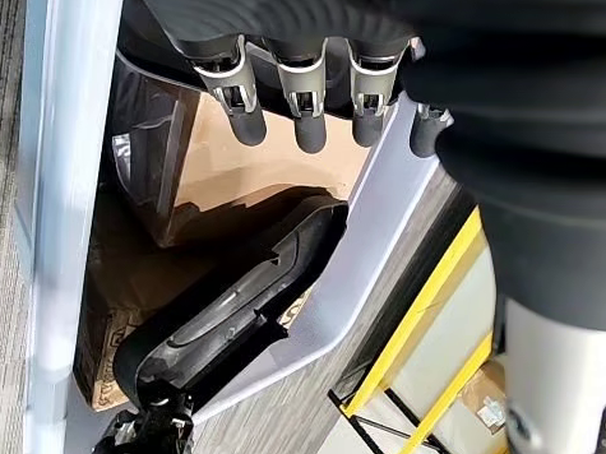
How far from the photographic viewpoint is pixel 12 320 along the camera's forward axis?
0.751 metres

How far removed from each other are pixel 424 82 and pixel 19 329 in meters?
0.909

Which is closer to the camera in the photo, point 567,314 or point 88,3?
point 567,314

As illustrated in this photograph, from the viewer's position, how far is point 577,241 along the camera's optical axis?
51 mm

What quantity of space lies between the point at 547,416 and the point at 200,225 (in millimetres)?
334

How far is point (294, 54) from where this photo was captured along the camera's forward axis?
0.134 meters

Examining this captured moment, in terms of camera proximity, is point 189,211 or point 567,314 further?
point 189,211

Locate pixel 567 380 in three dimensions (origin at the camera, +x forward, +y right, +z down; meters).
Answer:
(0.062, 0.043, 0.025)

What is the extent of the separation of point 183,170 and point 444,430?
1.718m

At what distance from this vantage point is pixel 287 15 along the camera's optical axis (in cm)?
8.3

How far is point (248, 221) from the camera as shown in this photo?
404mm

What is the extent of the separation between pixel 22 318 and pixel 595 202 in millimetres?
909

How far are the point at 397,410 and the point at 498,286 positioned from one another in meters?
1.932

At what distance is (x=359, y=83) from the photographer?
0.154 m

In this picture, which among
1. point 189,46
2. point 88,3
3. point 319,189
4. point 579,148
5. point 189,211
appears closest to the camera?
point 579,148

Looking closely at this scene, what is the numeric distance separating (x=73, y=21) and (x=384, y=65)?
0.125 metres

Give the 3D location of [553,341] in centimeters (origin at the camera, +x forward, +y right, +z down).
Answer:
(6.1, 4.0, 1.8)

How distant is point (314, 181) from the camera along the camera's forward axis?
0.428 m

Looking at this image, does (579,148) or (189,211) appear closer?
(579,148)

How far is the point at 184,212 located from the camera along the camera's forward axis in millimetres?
352

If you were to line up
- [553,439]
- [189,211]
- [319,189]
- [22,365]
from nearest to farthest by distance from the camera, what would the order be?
[553,439], [189,211], [319,189], [22,365]

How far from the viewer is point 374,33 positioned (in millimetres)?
88

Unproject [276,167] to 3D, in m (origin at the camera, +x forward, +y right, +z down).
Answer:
(0.383, -0.025, -0.057)
